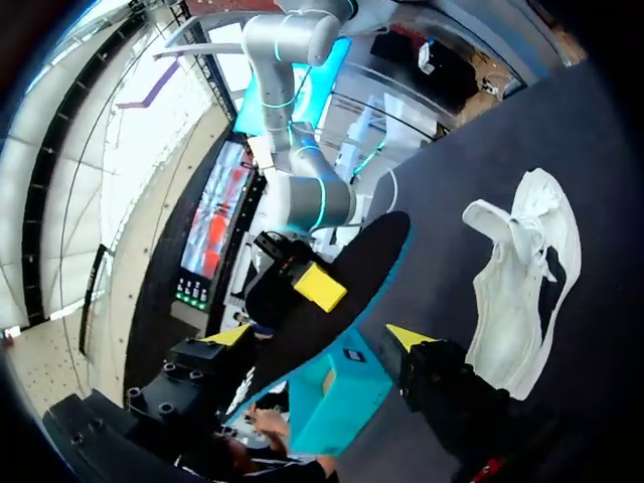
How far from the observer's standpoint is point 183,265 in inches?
248.29

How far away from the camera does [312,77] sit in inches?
48.23

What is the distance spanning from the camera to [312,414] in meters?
0.530

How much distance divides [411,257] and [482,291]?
356 mm

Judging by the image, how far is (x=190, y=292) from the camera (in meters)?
6.370

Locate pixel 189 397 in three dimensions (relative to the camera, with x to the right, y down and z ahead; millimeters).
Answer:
(-38, 44, 42)

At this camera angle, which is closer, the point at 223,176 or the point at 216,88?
the point at 216,88

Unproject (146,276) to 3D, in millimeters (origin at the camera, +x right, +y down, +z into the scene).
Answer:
(-4914, 845, 4507)

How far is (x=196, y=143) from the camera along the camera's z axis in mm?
4783

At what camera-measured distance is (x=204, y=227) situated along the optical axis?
6337mm

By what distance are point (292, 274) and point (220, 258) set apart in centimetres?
723.9

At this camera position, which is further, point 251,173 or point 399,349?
point 251,173

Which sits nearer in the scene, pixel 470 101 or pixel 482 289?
pixel 482 289

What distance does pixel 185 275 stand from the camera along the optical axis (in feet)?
20.513

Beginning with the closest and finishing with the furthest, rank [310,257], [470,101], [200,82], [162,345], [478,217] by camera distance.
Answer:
[478,217] → [310,257] → [470,101] → [200,82] → [162,345]

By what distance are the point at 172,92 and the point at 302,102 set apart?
435.5 centimetres

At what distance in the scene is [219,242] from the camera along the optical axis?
654.9 cm

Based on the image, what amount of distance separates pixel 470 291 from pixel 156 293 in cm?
728.1

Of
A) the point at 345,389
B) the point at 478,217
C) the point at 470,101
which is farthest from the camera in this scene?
the point at 470,101

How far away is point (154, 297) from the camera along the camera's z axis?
4976 mm

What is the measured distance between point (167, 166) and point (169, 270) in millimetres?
3226

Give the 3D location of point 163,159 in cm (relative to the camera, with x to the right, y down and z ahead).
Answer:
(-414.9, -230.3, 417.0)

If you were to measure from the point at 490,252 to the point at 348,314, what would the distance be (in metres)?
0.296
